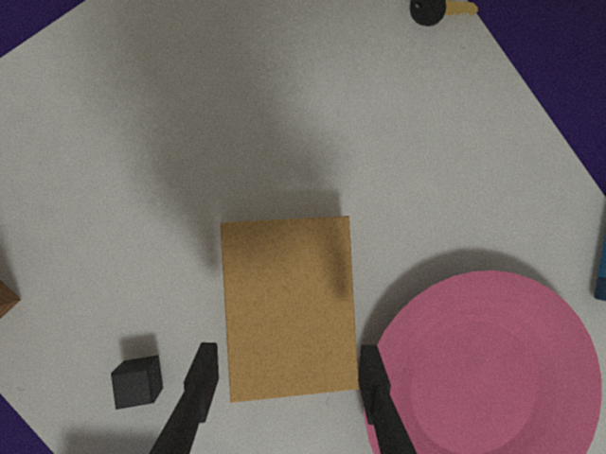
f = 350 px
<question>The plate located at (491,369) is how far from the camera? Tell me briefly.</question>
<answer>Looks like 21.2 centimetres.</answer>
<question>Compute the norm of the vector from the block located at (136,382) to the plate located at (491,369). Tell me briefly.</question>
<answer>Estimated: 20.0 centimetres.</answer>
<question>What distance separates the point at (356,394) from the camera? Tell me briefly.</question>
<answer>Around 20.8 centimetres.</answer>
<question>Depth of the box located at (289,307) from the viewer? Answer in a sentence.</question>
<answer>Its depth is about 18.2 centimetres.</answer>
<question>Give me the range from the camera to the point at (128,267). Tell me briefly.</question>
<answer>Around 19.4 centimetres.</answer>
